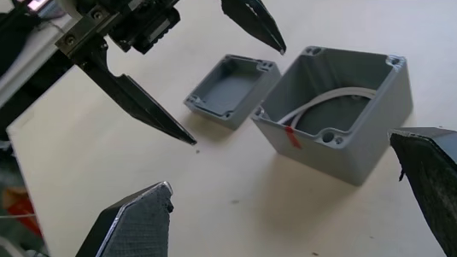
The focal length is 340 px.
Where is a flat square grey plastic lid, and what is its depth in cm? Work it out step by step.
Pixel: (231, 90)
Edges: (208, 117), (259, 59)
Size in pixels = sqrt((259 - 208)^2 + (117 - 59)^2) = 77 px
Actual size: about 7.6 cm
Distance = focal length * actual size / size in pixels = 340 * 7.6 / 77 = 33.6 cm
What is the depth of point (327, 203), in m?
0.22
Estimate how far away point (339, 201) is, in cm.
21.3
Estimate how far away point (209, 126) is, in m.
0.33
